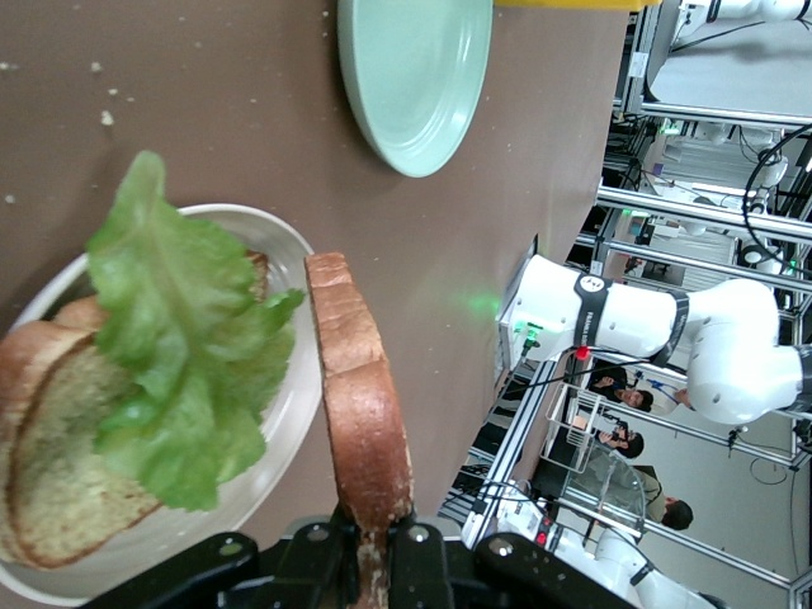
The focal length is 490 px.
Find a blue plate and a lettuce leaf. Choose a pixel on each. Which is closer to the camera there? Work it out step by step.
Blue plate: at (412, 53), depth ≈ 35.6 cm
Lettuce leaf: at (204, 349), depth ≈ 20.5 cm
Depths: 20.5 < 35.6
Answer: lettuce leaf
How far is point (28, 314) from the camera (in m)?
0.179
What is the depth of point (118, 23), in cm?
19.0
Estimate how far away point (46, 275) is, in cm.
19.1
